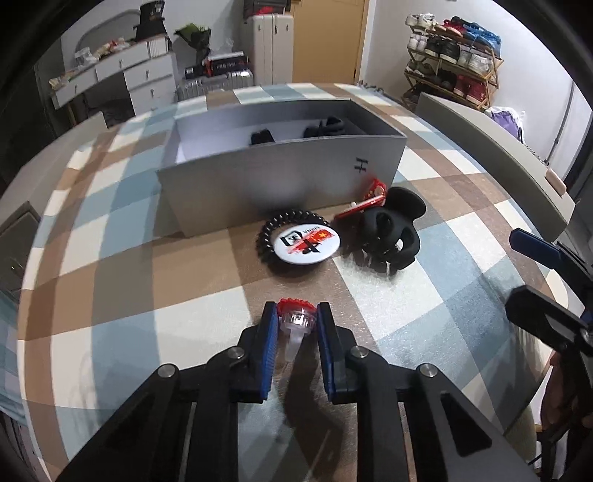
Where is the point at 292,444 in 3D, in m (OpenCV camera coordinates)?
(-0.002, 0.100, 0.089)

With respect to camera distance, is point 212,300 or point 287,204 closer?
point 212,300

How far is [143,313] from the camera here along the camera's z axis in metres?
0.125

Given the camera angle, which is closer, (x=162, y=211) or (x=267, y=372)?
(x=267, y=372)

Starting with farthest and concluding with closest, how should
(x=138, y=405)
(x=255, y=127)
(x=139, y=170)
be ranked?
(x=139, y=170)
(x=255, y=127)
(x=138, y=405)

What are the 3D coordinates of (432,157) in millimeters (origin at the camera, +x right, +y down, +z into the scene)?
(194, -139, 265)

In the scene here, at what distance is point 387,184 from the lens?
0.609 feet

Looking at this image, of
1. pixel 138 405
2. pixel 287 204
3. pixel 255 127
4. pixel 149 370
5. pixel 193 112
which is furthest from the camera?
pixel 193 112

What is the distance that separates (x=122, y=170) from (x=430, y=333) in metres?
0.374

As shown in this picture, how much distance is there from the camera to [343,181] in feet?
0.547

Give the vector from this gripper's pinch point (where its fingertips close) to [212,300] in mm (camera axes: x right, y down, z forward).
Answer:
(-53, -5, 5)

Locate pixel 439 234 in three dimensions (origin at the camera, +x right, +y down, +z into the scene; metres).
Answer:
(0.129, -0.017, 0.177)

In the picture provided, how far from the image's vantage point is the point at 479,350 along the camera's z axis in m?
0.115

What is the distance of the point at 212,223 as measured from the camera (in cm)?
15.9

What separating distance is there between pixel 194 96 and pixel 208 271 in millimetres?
1386

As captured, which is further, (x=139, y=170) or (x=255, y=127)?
(x=139, y=170)

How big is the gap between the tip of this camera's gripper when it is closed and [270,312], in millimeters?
28

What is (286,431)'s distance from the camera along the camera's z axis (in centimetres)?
9.3

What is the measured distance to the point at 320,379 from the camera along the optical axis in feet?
0.364

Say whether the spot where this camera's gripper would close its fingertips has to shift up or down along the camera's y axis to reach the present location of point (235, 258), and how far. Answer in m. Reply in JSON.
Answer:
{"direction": "up", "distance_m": 0.031}

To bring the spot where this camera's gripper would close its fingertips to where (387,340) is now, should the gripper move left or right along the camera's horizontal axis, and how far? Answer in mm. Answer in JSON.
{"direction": "right", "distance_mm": 56}

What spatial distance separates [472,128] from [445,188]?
242 millimetres

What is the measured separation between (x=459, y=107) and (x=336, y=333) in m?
0.625

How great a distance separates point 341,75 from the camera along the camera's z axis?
1785mm

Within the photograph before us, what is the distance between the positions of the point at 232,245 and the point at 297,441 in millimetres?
134

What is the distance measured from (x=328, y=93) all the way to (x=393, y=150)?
0.358 meters

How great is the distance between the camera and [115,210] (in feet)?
0.592
